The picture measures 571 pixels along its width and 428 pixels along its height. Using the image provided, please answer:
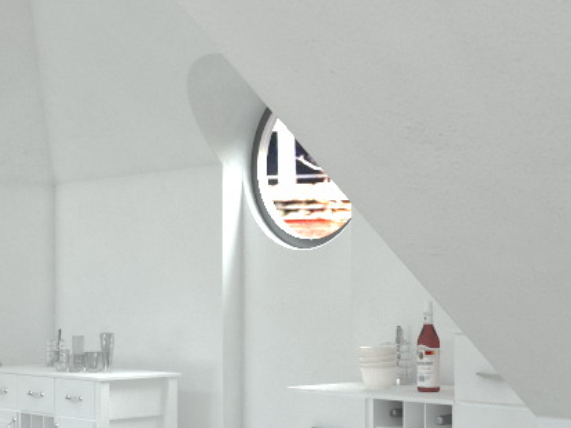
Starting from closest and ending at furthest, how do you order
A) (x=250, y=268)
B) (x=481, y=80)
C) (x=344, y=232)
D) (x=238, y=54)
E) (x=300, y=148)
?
(x=481, y=80) → (x=238, y=54) → (x=344, y=232) → (x=250, y=268) → (x=300, y=148)

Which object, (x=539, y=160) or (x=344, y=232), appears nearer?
(x=539, y=160)

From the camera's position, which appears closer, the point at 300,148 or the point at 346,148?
the point at 346,148

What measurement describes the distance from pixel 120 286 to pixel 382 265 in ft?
5.76

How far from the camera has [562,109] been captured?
2.46m

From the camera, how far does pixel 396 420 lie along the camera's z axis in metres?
4.42

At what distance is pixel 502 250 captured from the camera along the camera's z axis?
2.97 meters

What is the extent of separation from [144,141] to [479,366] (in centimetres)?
246

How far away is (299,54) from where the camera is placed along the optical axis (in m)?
2.68

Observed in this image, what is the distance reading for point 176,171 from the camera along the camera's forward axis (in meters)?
5.96

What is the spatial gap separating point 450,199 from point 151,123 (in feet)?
10.1

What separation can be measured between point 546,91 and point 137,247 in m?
3.95

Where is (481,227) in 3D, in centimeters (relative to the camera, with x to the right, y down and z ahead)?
(46, 3, 292)

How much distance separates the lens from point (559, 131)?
2.52 metres

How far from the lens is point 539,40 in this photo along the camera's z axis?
2.33 m

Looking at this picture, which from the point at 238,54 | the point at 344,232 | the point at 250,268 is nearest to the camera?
the point at 238,54

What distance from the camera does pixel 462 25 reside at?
7.83 feet

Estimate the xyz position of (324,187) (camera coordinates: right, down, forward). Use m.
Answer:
(1.33, -0.92, 42.72)

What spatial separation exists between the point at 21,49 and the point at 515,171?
3567 mm

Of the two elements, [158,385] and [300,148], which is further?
[300,148]

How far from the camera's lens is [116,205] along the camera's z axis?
248 inches

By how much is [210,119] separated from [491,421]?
7.33 ft

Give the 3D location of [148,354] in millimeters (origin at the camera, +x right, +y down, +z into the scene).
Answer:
(-683, 700, 6059)
